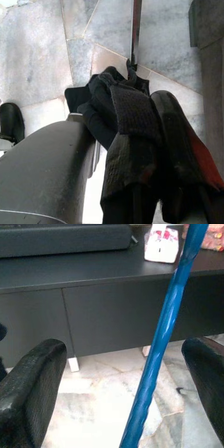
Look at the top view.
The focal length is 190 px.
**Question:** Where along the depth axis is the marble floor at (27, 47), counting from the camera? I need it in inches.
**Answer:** About 24.2 inches.

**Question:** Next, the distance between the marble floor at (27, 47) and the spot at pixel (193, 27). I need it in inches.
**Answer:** About 20.5 inches.

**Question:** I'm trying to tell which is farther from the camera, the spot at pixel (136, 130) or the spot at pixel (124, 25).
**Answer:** The spot at pixel (124, 25).

